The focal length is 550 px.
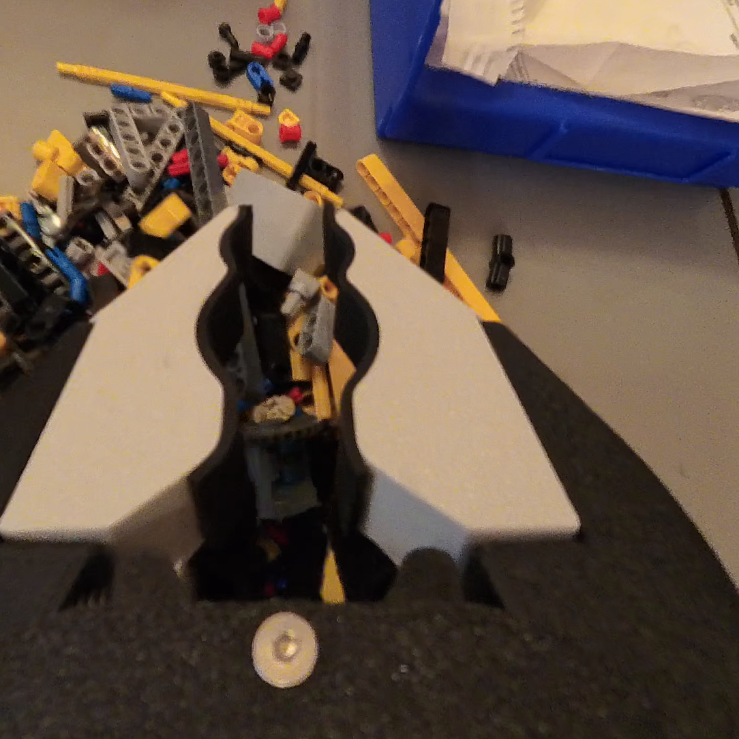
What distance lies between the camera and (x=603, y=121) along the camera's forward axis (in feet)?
0.673

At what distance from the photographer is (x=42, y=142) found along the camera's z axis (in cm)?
17.5

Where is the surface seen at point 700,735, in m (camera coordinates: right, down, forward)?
(0.027, 0.030, 0.058)

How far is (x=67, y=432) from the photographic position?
73mm

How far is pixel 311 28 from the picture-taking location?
23.5 centimetres

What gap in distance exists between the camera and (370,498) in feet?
0.246

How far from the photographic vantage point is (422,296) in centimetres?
10.2

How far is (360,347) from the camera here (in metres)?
0.102

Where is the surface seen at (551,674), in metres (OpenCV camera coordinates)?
(0.015, 0.025, 0.056)

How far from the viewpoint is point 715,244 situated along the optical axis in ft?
0.931

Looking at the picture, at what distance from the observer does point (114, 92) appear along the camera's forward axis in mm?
191
